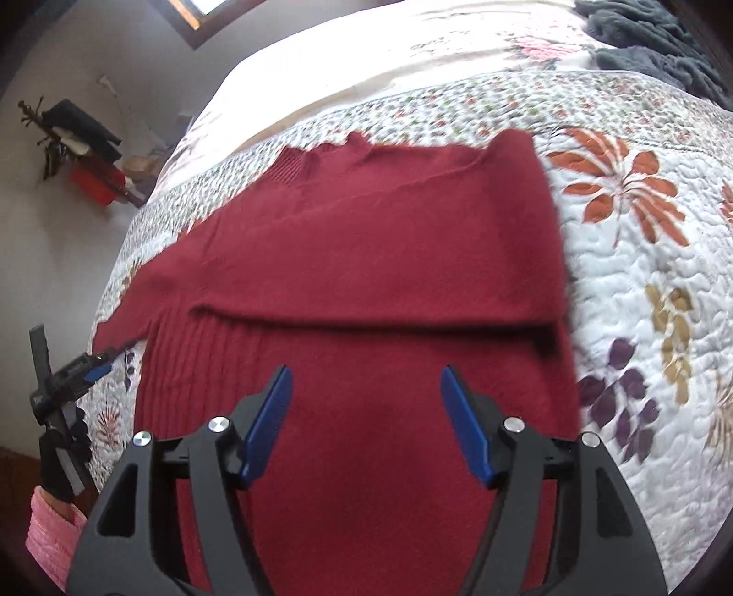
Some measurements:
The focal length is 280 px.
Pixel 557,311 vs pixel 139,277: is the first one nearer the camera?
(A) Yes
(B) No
A
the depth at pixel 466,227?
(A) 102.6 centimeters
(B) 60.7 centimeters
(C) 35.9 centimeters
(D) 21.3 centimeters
D
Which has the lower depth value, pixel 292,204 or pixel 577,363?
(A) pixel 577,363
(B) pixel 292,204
A
